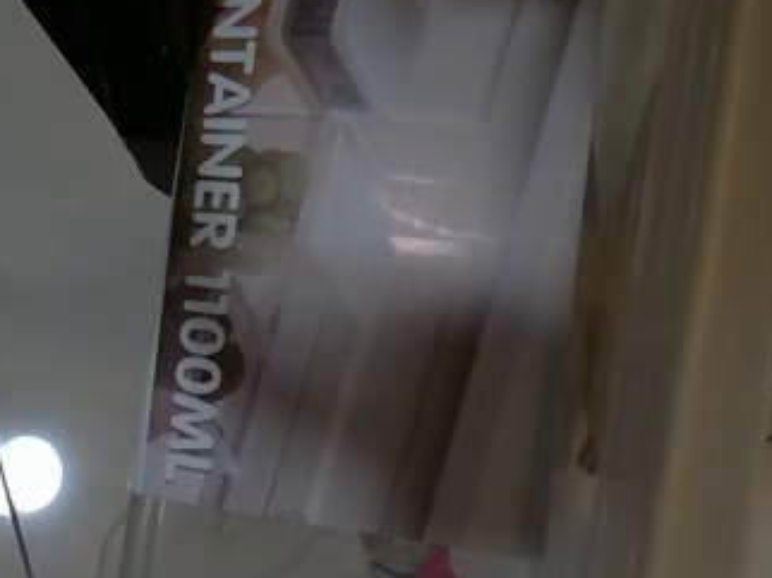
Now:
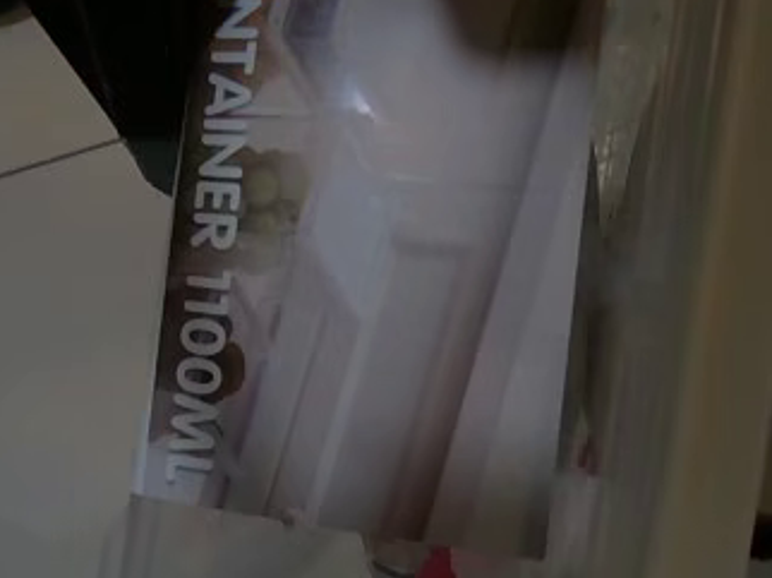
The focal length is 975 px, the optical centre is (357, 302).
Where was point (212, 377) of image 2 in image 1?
moved
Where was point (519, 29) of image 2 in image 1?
moved
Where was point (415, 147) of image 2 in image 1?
moved
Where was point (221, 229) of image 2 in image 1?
moved
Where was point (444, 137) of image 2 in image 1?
moved
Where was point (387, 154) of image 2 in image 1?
moved
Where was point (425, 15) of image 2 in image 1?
moved
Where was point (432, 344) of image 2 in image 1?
moved
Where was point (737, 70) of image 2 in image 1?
on the gripper
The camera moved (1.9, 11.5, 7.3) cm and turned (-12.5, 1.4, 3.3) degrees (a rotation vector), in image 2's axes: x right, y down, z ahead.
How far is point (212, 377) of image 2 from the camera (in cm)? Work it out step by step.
In image 1: it moved, so can't triangulate
Depth by eye ≈ 8.9 cm
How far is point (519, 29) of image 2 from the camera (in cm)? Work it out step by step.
In image 1: it moved, so can't triangulate
Depth by eye ≈ 8.1 cm
